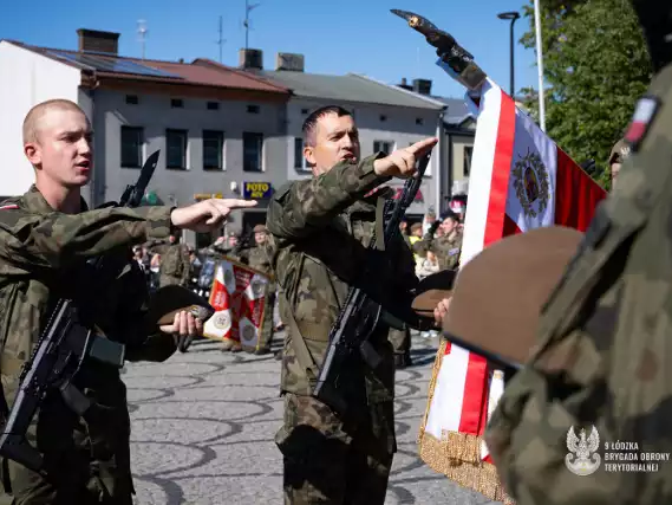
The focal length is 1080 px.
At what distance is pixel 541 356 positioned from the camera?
1.26 m

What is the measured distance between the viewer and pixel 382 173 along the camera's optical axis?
11.8 feet

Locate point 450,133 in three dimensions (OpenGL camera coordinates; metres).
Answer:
(5.62, 5.86, -53.05)

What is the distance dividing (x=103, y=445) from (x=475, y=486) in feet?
4.58

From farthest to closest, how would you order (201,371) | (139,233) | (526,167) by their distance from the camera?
(201,371), (526,167), (139,233)

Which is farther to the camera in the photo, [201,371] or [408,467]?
[201,371]

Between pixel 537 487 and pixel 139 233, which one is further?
pixel 139 233

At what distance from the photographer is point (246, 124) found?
4502 centimetres

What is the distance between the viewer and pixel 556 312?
1.26 m

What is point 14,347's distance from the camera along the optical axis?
375 centimetres

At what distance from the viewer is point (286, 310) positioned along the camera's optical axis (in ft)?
15.4

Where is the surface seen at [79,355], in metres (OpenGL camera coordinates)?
(-0.89, -0.36, -3.74)

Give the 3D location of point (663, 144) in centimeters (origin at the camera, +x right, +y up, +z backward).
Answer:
(36, 12, -118)

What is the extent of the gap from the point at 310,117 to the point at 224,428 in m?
4.70

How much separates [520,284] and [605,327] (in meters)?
0.21

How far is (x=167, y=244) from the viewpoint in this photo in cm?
2080

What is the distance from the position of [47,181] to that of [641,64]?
20848 millimetres

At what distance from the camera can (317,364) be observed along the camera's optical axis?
14.7ft

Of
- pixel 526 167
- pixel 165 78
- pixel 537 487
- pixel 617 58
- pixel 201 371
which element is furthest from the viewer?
pixel 165 78

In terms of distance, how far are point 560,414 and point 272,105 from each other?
4516cm

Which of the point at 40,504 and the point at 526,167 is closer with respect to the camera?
the point at 40,504

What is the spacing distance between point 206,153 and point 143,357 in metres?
40.3

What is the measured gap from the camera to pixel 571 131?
2390 centimetres
